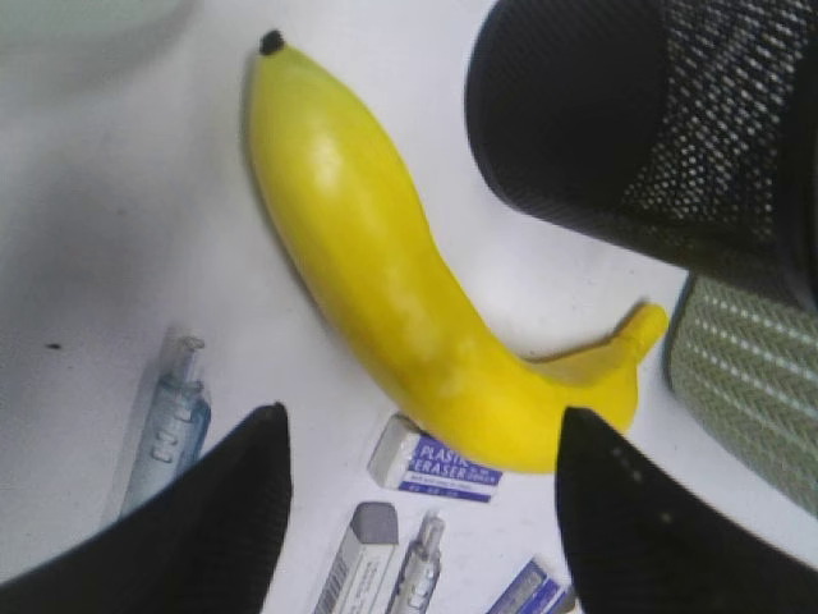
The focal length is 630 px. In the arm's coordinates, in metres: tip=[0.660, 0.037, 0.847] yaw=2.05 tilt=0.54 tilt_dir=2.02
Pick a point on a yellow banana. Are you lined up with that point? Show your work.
Yellow banana: pixel (385, 294)
Spot straight below the gripper: (290, 316)
Gap right in the image ≈ 0.014 m
Gap up in the image ≈ 0.015 m
Image right, in the arm's axes = (cos(yaw), sin(yaw)) = (cos(2.05), sin(2.05)) = (-0.461, 0.887)
Image up, in the arm's axes = (-sin(yaw), cos(yaw)) = (-0.887, -0.461)
Move = gap right · image right + gap up · image up = 0.014 · (-0.461, 0.887) + 0.015 · (-0.887, -0.461) = (-0.020, 0.006) m
Target = tip + move = (0.660, 0.037) + (-0.020, 0.006) = (0.640, 0.043) m
Length of the move = √((-0.020)² + 0.006²) = 0.021 m
Lined up (within 0.02 m)? 0.021 ≥ 0.02, so no
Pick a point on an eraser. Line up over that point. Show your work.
Eraser: pixel (435, 464)
Spot straight below the gripper: (290, 316)
Gap right in the image ≈ 0.042 m
Gap up in the image ≈ -0.059 m
Image right, in the arm's axes = (cos(yaw), sin(yaw)) = (cos(2.05), sin(2.05)) = (-0.461, 0.887)
Image up, in the arm's axes = (-sin(yaw), cos(yaw)) = (-0.887, -0.461)
Move = gap right · image right + gap up · image up = 0.042 · (-0.461, 0.887) + (-0.059) · (-0.887, -0.461) = (0.033, 0.064) m
Target = tip + move = (0.660, 0.037) + (0.033, 0.064) = (0.693, 0.101) m
Length of the move = √(0.033² + 0.064²) = 0.072 m
Lined up to begin with (within 0.02 m)? 0.072 ≥ 0.02, so no
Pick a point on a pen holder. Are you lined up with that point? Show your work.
Pen holder: pixel (639, 115)
Spot straight below the gripper: (290, 316)
Gap right in the image ≈ 0.053 m
Gap up in the image ≈ 0.058 m
Image right, in the arm's axes = (cos(yaw), sin(yaw)) = (cos(2.05), sin(2.05)) = (-0.461, 0.887)
Image up, in the arm's axes = (-sin(yaw), cos(yaw)) = (-0.887, -0.461)
Move = gap right · image right + gap up · image up = 0.053 · (-0.461, 0.887) + 0.058 · (-0.887, -0.461) = (-0.076, 0.020) m
Target = tip + move = (0.660, 0.037) + (-0.076, 0.020) = (0.584, 0.057) m
Length of the move = √((-0.076)² + 0.020²) = 0.079 m
Lined up (within 0.02 m)? 0.079 ≥ 0.02, so no
